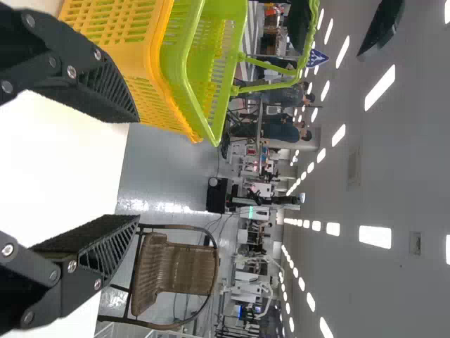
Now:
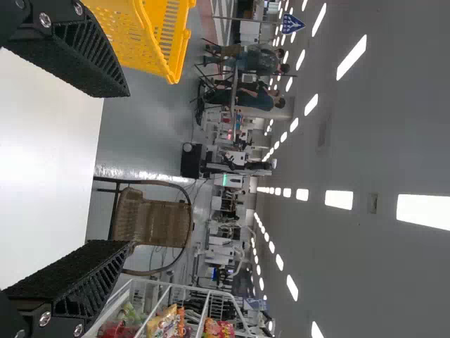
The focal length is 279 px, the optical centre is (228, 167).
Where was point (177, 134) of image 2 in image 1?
[202, 168]
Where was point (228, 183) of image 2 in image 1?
[255, 216]
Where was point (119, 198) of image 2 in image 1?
[142, 241]
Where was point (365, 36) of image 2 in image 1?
[393, 66]
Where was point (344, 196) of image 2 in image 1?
[380, 233]
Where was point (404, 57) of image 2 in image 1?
[440, 86]
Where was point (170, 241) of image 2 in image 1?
[194, 287]
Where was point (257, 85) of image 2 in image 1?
[283, 118]
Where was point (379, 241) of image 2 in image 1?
[426, 288]
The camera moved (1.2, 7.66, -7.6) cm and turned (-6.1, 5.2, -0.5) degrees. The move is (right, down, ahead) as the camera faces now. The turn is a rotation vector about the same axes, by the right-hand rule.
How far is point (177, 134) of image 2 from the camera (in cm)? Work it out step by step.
In image 1: (202, 168)
Lens distortion: small
Without the rotation = (202, 168) rotated by (6.1, -5.2, 0.5) degrees = (176, 138)
Shift in y = 138 − 134 = 4 px, too small to triangulate
Depth ≈ 420.4 cm
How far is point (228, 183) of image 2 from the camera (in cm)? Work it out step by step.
In image 1: (255, 216)
Lens distortion: small
Without the rotation = (255, 216) rotated by (6.1, -5.2, 0.5) degrees = (229, 186)
Shift in y = 186 − 183 = 3 px, too small to triangulate
Depth ≈ 833.7 cm
